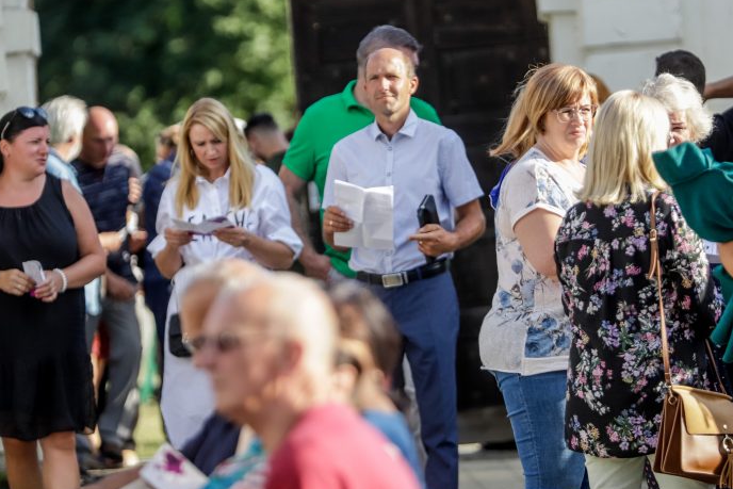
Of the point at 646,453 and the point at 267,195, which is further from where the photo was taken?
the point at 267,195

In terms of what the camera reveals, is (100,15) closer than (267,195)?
No

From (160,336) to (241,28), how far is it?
3330 centimetres

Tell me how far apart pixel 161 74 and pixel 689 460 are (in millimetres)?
42322

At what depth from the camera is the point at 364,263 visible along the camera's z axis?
41.4 feet

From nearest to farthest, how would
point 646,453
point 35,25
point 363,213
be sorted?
point 646,453
point 363,213
point 35,25

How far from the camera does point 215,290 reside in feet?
18.6

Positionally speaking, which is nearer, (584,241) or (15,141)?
(584,241)

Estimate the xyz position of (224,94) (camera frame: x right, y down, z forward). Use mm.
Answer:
(-2245, -2371, 50243)

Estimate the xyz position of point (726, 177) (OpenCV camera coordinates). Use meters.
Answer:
(0.95, -0.18, 8.40)

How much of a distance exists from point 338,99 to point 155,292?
467 centimetres

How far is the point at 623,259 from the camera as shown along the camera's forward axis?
8803 mm

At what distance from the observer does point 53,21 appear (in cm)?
4915

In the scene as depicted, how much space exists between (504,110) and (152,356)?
9.44m

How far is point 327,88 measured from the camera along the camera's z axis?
1706cm

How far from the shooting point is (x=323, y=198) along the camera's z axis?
42.6 feet

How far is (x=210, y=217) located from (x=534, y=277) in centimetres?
285

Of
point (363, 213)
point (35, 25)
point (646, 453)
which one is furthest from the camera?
point (35, 25)

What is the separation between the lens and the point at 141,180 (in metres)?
18.7

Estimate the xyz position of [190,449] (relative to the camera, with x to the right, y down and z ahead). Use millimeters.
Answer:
(-392, 455, 7085)

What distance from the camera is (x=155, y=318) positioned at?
1821 cm

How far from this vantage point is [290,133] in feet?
64.2

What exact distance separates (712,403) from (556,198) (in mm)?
1162
